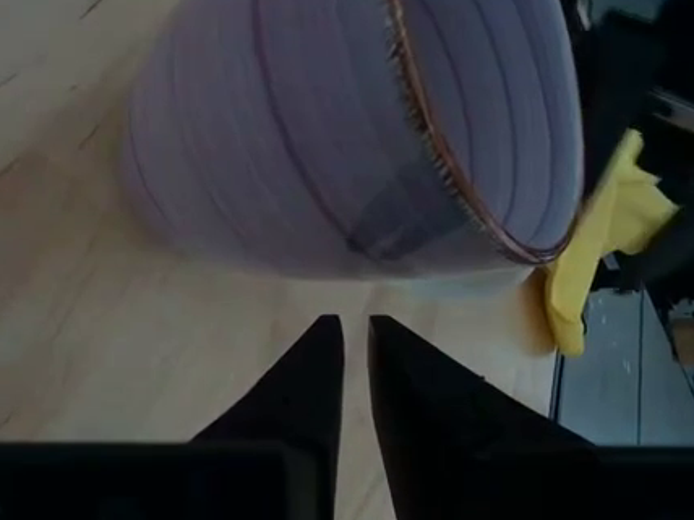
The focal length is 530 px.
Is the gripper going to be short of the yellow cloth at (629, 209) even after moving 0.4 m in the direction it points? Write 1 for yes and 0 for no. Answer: 0
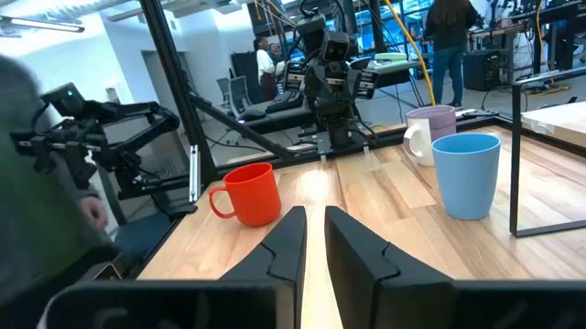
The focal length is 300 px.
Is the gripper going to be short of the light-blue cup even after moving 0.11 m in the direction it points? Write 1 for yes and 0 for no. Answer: 1
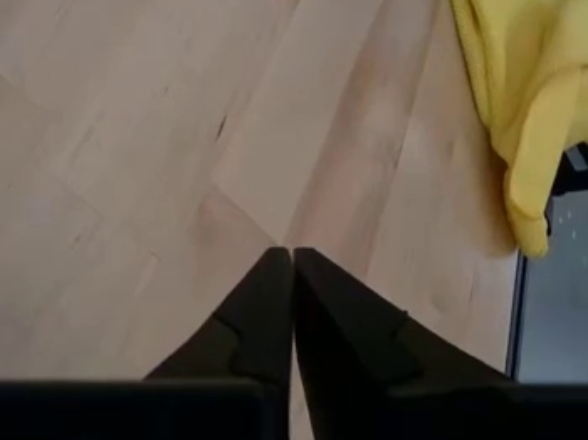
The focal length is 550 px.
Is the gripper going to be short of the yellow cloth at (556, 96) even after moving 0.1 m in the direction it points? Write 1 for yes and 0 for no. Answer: 1
